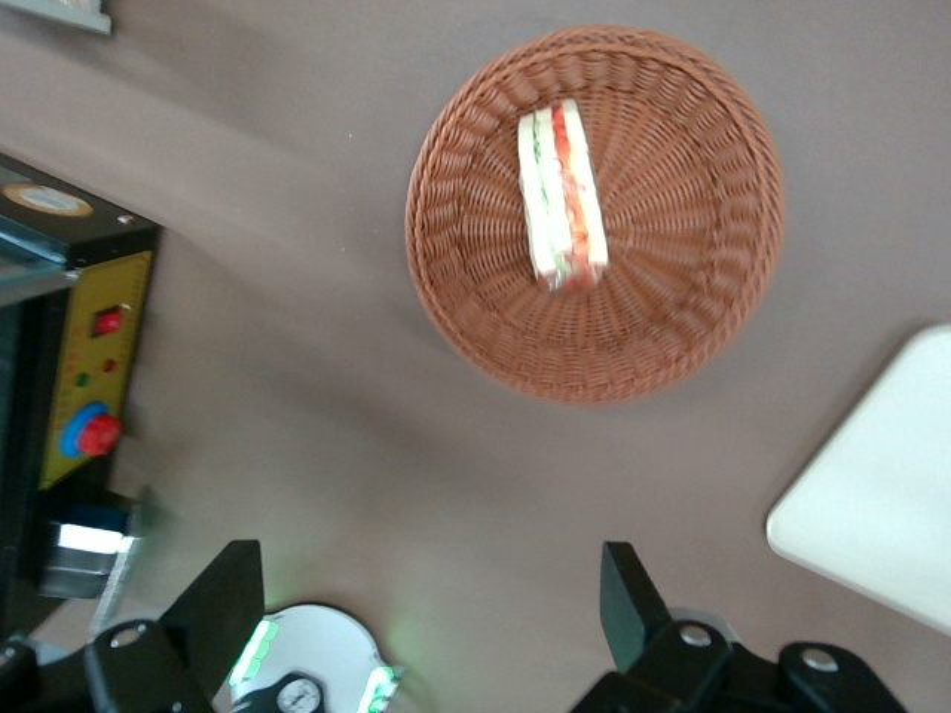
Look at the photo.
> If the image were flipped top-to-bottom, would the red button at (101, 435) lie to the right or left of the sandwich?
left
> If columns are counted from the image's right edge, is the red button at (101, 435)'s column number minus the sandwich's positive or negative?
positive
> Is it a mistake to try to cover the round reddish-brown basket at (667, 297) with a cloth cut exactly to the outline of the sandwich?
yes
> Which word should go in the gap of 'in real life, the sandwich is ___ than the round reddish-brown basket at (667, 297)', smaller or bigger?
smaller
